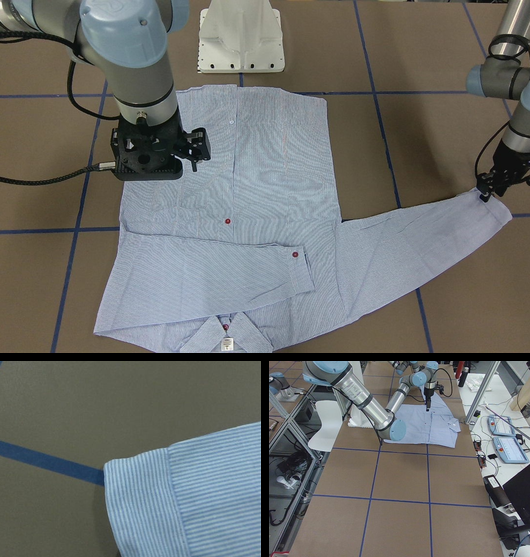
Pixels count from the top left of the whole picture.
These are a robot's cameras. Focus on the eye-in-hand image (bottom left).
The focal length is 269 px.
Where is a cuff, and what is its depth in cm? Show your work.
Pixel: (140, 513)
Endpoints: (109, 521), (177, 507)
Apparent span = √((177 − 109)² + (521 − 507)²) = 69 px
Physical span ≈ 4.2 cm
Depth = focal length × physical span / apparent span = 269 × 4.2 / 69 = 16.4 cm
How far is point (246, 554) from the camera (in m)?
0.15
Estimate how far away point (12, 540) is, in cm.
16.6
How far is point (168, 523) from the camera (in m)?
0.16
